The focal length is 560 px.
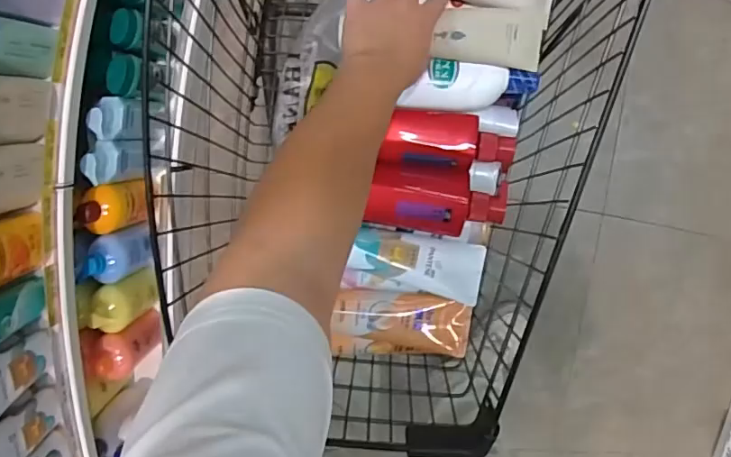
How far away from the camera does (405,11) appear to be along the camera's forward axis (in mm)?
497

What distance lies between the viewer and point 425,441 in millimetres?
508

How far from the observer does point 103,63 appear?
0.845 metres

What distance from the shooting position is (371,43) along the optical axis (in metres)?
0.475

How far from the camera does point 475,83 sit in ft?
1.986

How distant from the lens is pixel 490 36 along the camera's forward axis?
1.890ft

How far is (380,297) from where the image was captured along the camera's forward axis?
65.1 centimetres

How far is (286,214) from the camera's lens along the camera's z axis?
300 millimetres

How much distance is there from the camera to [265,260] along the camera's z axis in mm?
280
